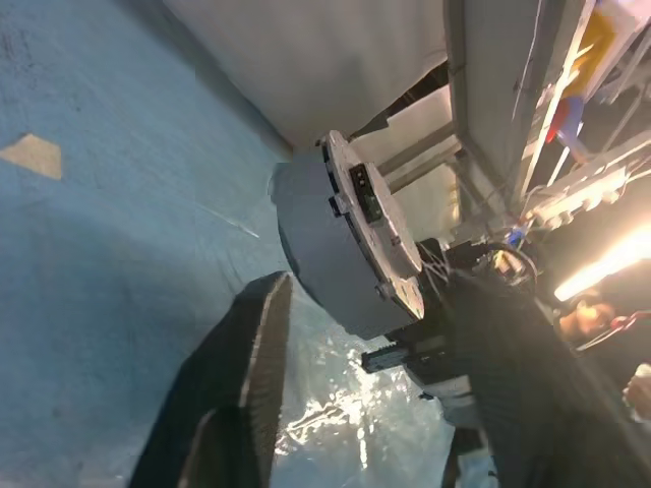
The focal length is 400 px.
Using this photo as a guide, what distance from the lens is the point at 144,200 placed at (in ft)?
0.816

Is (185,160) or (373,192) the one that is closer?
(373,192)

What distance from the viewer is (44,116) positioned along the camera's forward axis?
0.208m

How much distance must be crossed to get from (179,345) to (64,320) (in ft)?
0.203

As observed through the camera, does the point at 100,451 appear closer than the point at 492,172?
Yes

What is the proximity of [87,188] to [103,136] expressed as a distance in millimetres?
60

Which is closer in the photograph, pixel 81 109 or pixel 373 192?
pixel 373 192

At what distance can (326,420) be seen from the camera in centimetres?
30.8

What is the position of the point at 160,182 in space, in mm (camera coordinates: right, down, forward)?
(-120, -46, 282)

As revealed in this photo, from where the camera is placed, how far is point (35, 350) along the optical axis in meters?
0.132

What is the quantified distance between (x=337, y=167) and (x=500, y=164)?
37.64 inches

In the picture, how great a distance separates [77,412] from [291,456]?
0.469ft

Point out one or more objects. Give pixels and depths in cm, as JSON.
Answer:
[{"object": "small pale scrap", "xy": [32, 154], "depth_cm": 18.5}]

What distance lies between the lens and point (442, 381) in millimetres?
245

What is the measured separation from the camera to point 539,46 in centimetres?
53.3

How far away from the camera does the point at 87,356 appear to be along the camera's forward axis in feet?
0.490

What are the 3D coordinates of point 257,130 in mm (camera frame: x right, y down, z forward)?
(-128, -211, 719)

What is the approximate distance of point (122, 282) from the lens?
0.622ft
